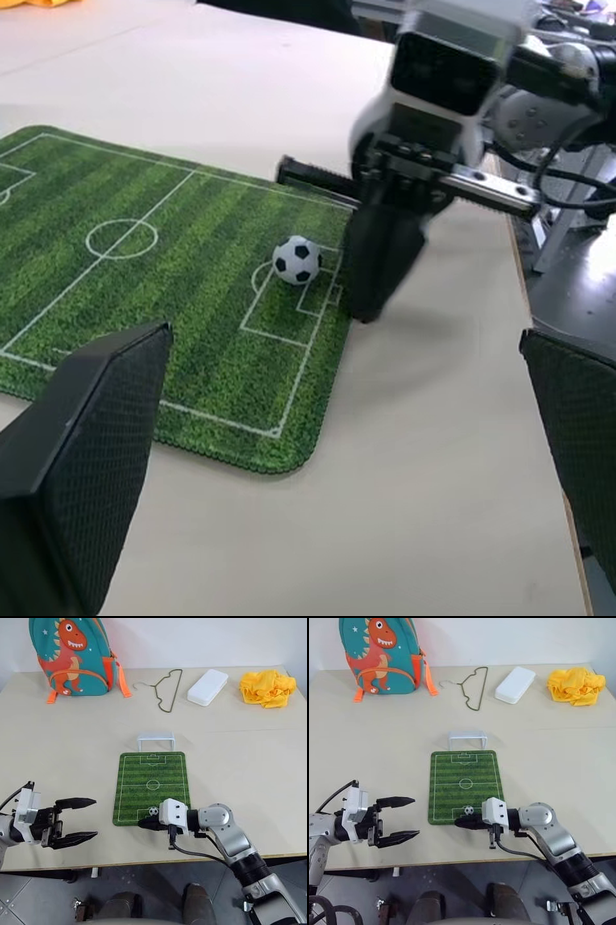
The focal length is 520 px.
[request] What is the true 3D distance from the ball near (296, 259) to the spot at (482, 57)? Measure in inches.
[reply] Roughly 4.4in in a straight line.
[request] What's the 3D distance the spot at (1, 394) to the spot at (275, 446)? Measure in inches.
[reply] It comes to 3.8in.
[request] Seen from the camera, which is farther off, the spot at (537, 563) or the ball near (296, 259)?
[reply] Farther: the ball near (296, 259)
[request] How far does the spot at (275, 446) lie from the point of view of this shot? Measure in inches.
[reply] 6.9in.
